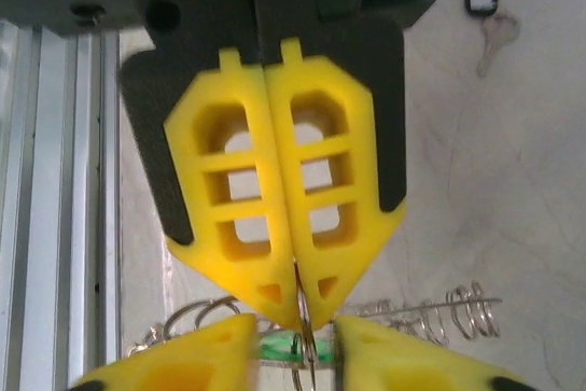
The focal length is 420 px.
how much further does the gripper need to advance to be level with the black-headed key at pixel (488, 21)
(Unit: m) No need to be exact. Reply in plain English.
Answer: 0.24 m in the pointing direction.
Am I to the right of the black-headed key at pixel (488, 21), meaning I should slide left? Yes or no?
Answer: No
In the robot's wrist image, does the tool tip move up or down to aim at the black-headed key at pixel (488, 21)? Reply in plain English.
Answer: Up, in the camera frame.
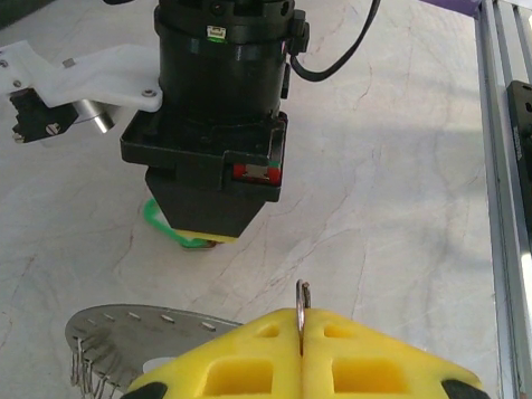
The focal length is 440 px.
how much further does the gripper need to advance to be level with the aluminium rail at pixel (514, 246)
(Unit: m) No need to be exact. Reply in plain English.
Answer: 0.20 m in the pointing direction.
Am I to the right of the aluminium rail at pixel (514, 246), meaning I should slide left? Yes or no?
Answer: No
